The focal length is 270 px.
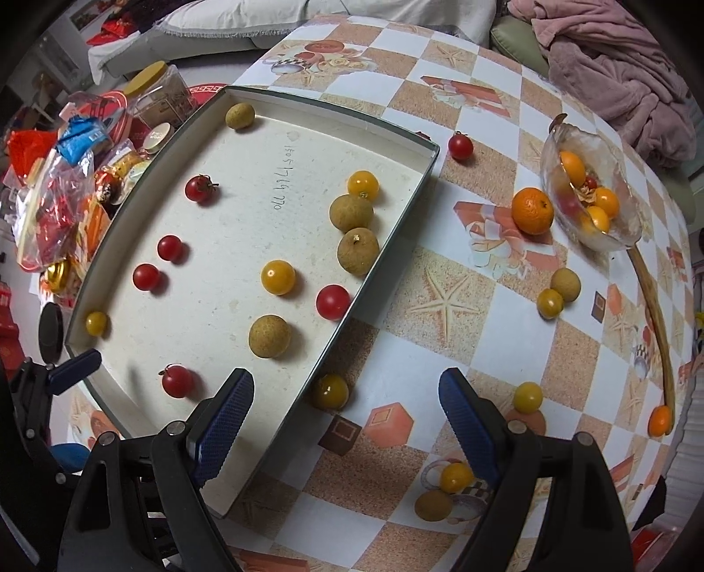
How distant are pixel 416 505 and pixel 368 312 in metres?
0.14

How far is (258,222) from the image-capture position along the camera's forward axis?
0.18 metres

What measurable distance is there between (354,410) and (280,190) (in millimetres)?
163

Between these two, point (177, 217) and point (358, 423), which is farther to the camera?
point (177, 217)

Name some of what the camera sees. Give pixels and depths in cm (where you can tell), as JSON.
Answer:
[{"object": "tray", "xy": [308, 235], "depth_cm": 18.0}, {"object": "yellow fruit", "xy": [331, 390], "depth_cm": 14.7}, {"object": "pink blanket", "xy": [616, 57]}, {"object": "patterned checked cloth", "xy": [440, 304], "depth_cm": 17.2}, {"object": "desk", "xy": [462, 308], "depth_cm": 17.1}]

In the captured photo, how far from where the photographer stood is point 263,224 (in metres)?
0.18

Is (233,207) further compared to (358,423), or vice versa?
(233,207)

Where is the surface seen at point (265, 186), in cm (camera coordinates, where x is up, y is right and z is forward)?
(8.7, -6.1, 18.7)

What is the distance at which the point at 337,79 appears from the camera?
0.21 meters

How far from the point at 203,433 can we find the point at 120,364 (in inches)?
7.20

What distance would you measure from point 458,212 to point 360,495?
216 mm

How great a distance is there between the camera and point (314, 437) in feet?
0.53

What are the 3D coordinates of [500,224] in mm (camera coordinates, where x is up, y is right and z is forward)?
(60, 121, 180)

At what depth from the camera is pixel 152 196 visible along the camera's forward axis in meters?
0.18

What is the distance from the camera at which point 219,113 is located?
0.641 ft

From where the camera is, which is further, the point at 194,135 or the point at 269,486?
the point at 194,135

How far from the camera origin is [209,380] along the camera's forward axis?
165 millimetres

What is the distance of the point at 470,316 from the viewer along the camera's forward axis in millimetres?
169
